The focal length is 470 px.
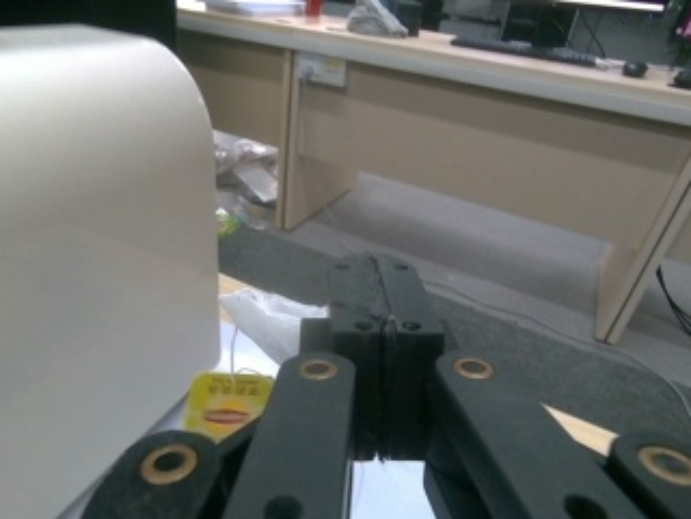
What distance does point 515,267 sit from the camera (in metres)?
1.81

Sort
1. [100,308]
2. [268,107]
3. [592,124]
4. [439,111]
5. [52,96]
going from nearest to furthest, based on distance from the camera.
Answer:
[52,96], [100,308], [592,124], [439,111], [268,107]

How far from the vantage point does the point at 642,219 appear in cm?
129.3

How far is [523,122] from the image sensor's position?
4.280 feet

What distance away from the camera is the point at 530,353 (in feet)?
4.61

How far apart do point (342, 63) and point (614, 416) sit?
1.24 m

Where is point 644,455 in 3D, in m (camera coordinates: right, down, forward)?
(0.036, 0.023, 0.057)

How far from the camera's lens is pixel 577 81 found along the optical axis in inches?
47.32

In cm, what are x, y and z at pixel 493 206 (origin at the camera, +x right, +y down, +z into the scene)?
(44.7, -16.1, 144.7)

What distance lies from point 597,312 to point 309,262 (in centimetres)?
99.1

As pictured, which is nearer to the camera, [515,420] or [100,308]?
[515,420]

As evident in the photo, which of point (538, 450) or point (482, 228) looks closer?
point (538, 450)

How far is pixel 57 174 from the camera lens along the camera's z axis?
0.16 m

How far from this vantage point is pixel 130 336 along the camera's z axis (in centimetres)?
22.0

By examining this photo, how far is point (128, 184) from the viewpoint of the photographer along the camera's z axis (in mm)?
189

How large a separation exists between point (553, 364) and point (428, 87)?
87.5 cm

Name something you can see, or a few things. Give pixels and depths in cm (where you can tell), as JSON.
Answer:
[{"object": "tea bag", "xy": [271, 314]}, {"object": "cream-coloured dispenser", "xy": [39, 282], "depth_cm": 16.5}]

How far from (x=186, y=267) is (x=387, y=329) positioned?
0.18 metres
